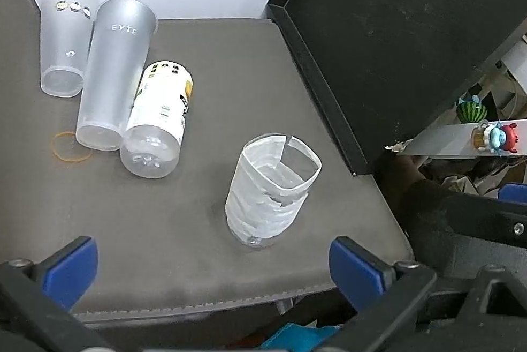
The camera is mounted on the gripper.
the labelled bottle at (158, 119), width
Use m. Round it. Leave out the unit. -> 0.06
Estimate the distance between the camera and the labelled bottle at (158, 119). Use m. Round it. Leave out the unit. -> 0.39
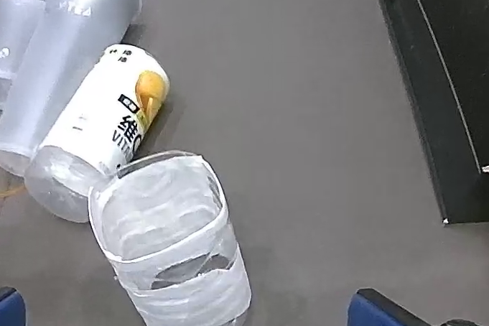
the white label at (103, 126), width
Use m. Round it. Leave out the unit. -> 0.06
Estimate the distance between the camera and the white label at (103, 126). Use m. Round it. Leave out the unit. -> 0.36
